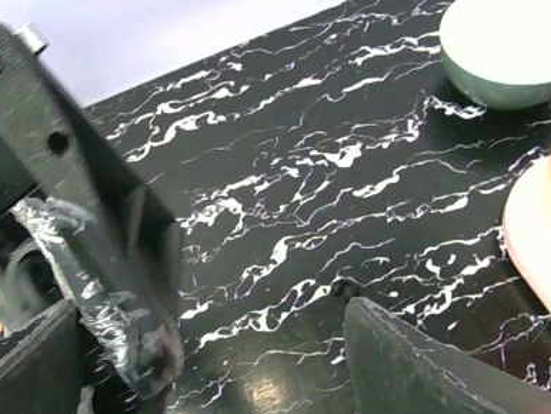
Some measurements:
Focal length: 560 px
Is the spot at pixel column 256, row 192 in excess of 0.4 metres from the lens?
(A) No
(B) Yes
(B) Yes

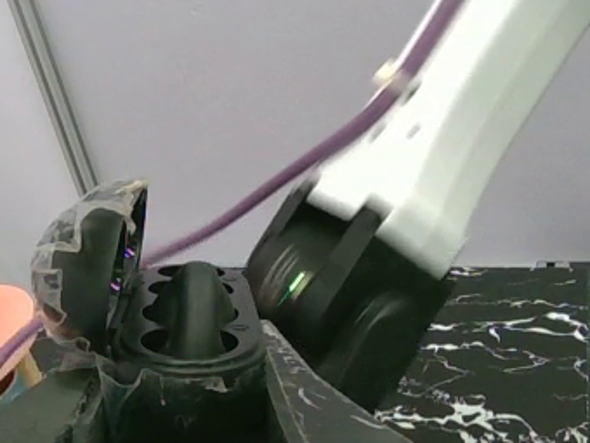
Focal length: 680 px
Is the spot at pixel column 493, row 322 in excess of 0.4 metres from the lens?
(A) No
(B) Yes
(B) Yes

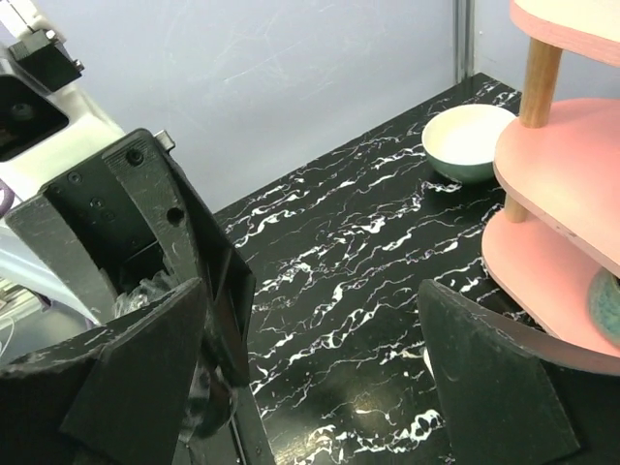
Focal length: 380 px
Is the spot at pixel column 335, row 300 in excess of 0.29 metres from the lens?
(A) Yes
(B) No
(A) Yes

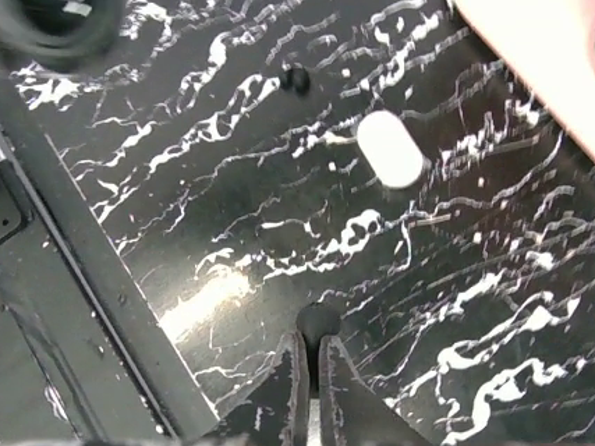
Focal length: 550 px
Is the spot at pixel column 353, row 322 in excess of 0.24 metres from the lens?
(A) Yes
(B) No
(A) Yes

